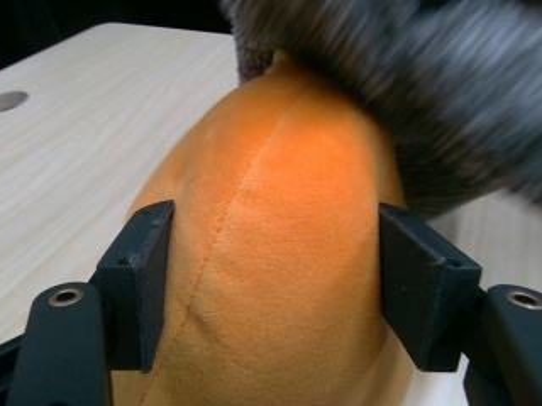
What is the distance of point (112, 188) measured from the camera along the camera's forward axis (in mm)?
268

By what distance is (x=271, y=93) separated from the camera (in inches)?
3.89

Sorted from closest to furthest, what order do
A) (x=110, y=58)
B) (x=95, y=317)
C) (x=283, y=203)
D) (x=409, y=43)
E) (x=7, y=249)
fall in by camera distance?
(x=95, y=317), (x=283, y=203), (x=409, y=43), (x=7, y=249), (x=110, y=58)

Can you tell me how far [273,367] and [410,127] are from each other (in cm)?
8.7

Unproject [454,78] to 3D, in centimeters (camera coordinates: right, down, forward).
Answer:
(5.1, -3.5, 10.7)

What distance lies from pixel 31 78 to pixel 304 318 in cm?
48.3

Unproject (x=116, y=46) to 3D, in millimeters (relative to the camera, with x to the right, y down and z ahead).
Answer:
(-211, -213, 481)

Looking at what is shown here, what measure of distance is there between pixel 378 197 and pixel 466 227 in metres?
0.170

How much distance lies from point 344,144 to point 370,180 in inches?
0.43

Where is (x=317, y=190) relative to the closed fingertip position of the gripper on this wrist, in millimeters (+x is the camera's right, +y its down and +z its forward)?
(11, -10, -30)

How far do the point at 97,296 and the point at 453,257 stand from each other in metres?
0.068

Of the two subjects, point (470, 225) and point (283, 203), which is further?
point (470, 225)

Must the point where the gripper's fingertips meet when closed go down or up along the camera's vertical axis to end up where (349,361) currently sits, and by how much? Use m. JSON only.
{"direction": "down", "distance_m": 0.028}

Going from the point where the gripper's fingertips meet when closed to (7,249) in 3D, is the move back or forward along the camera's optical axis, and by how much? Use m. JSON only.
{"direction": "forward", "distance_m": 0.112}

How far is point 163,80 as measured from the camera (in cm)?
39.8

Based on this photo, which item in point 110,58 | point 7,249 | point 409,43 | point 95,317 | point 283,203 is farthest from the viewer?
point 110,58

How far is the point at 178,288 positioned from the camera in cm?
7.8

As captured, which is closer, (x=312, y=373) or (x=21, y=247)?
(x=312, y=373)

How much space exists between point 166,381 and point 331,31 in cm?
10.3

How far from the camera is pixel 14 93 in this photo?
38.9cm

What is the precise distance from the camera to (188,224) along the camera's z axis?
0.272ft

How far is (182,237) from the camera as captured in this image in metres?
0.082

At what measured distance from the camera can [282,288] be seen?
0.078 m

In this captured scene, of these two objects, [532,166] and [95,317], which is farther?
[532,166]

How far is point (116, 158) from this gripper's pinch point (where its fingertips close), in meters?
0.228

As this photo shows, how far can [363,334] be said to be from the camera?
0.087 m

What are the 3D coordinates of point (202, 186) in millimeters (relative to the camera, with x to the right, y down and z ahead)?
(-16, -4, 85)
